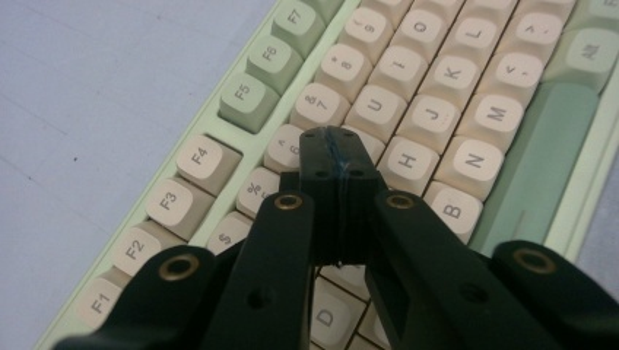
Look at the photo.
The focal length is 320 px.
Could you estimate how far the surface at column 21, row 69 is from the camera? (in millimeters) Somewhere near 207 mm.
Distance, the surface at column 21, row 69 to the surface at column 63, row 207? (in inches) I get 4.5 in.
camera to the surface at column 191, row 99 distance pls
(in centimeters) The depth is 17.2 cm.
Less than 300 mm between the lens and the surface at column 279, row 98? Yes.
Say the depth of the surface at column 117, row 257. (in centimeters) Roughly 10.4 cm.
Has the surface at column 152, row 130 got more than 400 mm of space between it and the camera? No.
